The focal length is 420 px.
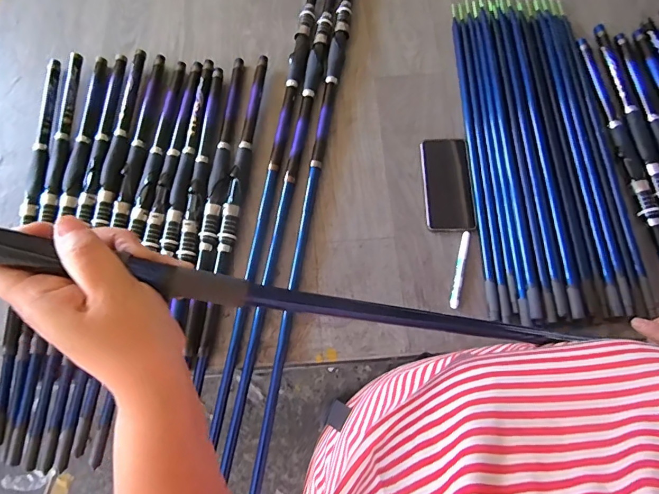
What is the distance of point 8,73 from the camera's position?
0.767m

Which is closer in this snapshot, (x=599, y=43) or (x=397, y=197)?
(x=397, y=197)

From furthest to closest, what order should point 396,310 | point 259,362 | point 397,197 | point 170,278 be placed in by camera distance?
point 397,197, point 259,362, point 396,310, point 170,278

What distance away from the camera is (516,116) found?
69.7 cm

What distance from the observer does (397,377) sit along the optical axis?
16.71 inches

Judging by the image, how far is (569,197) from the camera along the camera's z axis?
2.129 ft

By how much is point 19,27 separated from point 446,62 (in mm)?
811

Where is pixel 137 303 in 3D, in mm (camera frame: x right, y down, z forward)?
(-104, 31, 226)

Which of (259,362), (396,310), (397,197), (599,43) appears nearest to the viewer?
(396,310)

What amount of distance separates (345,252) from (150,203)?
1.025 feet

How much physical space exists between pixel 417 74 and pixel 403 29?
0.351 feet

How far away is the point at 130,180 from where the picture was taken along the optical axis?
66.3cm

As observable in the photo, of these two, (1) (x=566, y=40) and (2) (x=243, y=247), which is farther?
(1) (x=566, y=40)

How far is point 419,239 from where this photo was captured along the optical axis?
25.39 inches

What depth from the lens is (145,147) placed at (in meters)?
0.686

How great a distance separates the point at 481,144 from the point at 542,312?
28.7 centimetres

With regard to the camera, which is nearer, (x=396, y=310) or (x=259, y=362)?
(x=396, y=310)

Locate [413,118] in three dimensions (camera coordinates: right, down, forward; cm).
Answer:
(14.3, -21.9, 71.2)

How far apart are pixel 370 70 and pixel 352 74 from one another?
0.110ft

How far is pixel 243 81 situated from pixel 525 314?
598 mm

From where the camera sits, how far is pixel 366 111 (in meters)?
0.717

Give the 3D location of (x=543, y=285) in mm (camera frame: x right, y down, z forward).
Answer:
(298, 54, 582)

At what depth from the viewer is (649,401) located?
0.244 m
